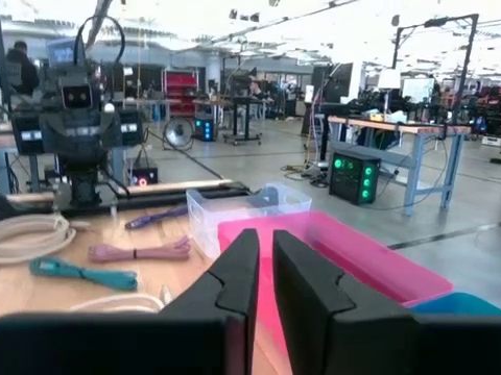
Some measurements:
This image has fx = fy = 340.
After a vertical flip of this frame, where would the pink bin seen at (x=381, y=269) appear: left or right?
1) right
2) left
1
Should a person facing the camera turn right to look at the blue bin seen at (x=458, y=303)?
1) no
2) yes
1
